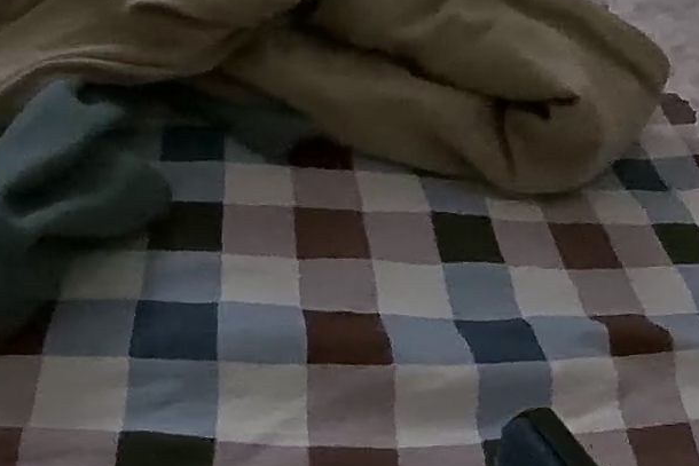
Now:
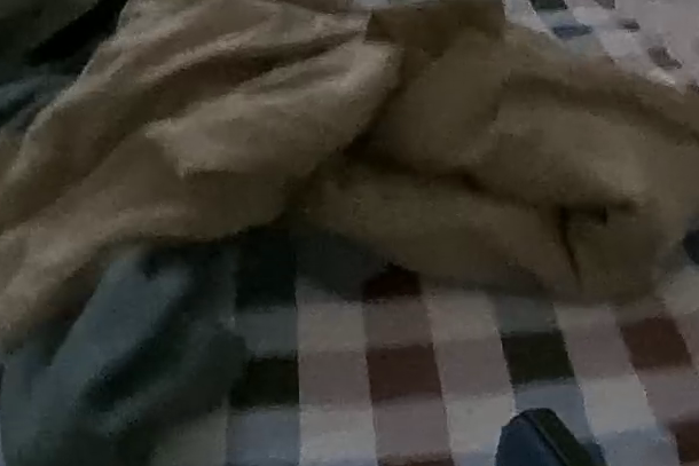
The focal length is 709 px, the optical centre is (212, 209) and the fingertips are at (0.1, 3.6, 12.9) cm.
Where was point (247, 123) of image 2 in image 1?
out of view
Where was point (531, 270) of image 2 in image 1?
[464, 155]
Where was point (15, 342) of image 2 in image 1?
out of view
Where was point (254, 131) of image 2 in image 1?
out of view
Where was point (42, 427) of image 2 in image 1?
out of view
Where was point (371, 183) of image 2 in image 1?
[312, 52]
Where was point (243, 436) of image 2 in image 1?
[161, 273]
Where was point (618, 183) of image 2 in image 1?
[562, 77]
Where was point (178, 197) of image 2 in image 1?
[116, 36]
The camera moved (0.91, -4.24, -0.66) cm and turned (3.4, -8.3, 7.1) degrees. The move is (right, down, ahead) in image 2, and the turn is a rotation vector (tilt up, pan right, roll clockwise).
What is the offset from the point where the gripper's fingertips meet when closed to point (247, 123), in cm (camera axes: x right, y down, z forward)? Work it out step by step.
In image 1: out of view, so can't triangulate
Depth by eye ≈ 26.2 cm
Right of the camera = (x - centre x) × depth / focal length = (247 - 212) × 26.2 / 709 = 1.3 cm
Down from the camera = (y - centre y) × depth / focal length = (123 - 209) × 26.2 / 709 = -3.2 cm
From the fingertips = (right, down, depth) - fingertips = (1.3, -3.2, 26.2) - (0.1, 3.6, 12.9) = (1.2, -6.8, 13.3) cm
Would closing now pinch that exact spot? no
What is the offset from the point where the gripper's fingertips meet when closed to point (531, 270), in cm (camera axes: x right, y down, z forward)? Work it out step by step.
In image 1: (464, 155)
Lens distortion: too large to triangulate
Depth by eye ≈ 24.9 cm
Right of the camera ≈ 12.1 cm
Down from the camera ≈ 2.3 cm
From the fingertips = (right, down, depth) - fingertips = (12.1, 2.3, 24.9) - (0.1, 3.6, 12.9) = (12.0, -1.3, 12.0) cm
Would closing now pinch that exact spot? no
